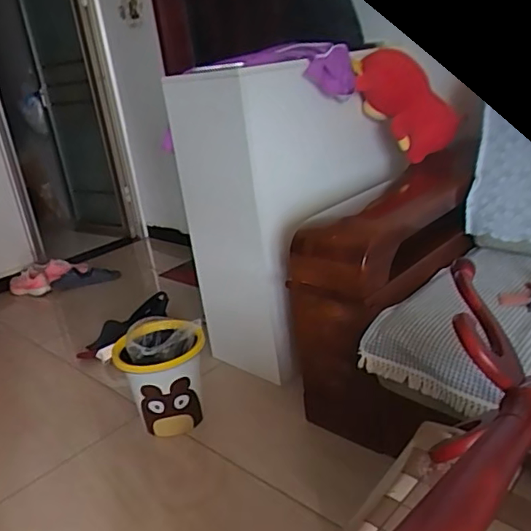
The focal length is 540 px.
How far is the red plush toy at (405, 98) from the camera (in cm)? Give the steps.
Edge pixels: (366, 55), (439, 150)
True size: about 36.3 cm
Size in the image = sqrt((439 - 366)^2 + (150 - 55)^2) = 120 px
Distance = focal length * true size / size in the image = 540 * 36.3 / 120 = 163.3 cm
